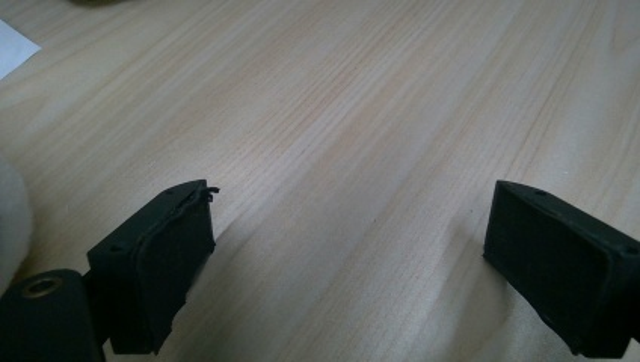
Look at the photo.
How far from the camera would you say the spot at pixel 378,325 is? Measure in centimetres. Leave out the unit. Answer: 9.3
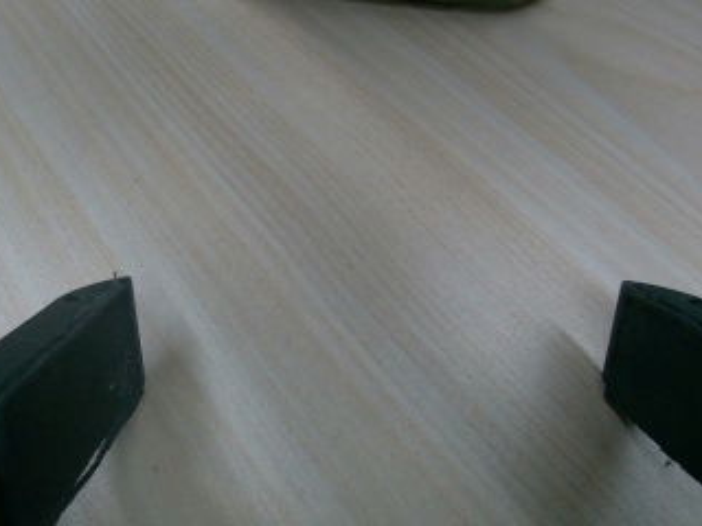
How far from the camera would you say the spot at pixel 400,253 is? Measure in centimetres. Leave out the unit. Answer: 11.1
